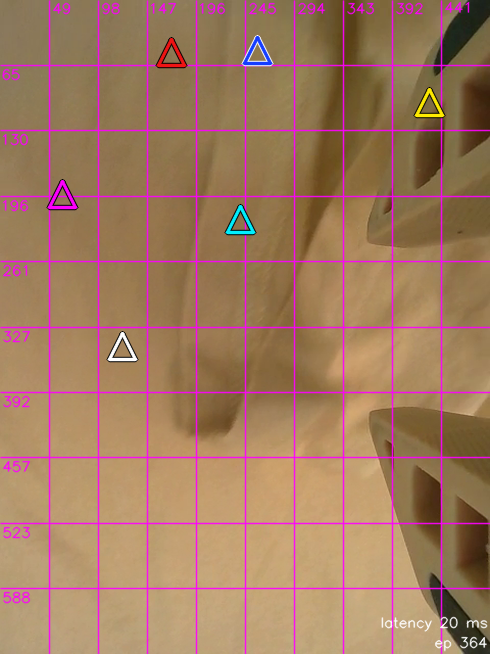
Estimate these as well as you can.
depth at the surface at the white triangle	0.115 metres
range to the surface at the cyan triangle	0.117 metres
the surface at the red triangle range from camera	0.106 metres
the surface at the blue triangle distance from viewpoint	0.110 metres
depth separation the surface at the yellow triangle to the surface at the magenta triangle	0.041 metres
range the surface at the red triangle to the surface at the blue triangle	0.023 metres
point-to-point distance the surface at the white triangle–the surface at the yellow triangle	0.092 metres
